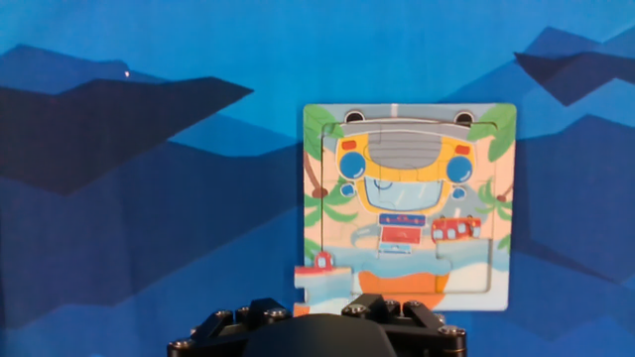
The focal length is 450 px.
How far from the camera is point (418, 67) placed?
311mm

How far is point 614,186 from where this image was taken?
32.6 centimetres

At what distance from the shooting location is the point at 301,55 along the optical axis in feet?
1.006

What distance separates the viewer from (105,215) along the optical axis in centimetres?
31.6

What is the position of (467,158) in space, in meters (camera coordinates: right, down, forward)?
(0.103, -0.019, 0.316)

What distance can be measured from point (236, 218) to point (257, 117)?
0.240ft

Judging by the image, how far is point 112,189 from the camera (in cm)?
31.4

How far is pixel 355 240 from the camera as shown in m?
0.320

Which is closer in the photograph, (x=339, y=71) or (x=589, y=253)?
(x=339, y=71)

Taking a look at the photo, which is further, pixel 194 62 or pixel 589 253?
pixel 589 253

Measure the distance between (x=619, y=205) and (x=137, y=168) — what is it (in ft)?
1.139

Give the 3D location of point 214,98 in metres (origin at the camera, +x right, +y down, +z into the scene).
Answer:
(-0.073, -0.059, 0.308)

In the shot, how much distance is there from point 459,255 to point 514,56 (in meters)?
0.145

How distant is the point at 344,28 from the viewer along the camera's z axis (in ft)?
1.004

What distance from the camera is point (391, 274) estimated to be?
324 millimetres

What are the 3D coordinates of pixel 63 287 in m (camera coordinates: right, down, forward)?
(-0.184, 0.073, 0.321)

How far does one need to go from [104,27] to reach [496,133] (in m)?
0.276

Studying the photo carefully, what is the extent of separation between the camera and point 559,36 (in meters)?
0.312

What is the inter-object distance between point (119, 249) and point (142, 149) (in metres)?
0.073

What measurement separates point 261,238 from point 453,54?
18.7 centimetres
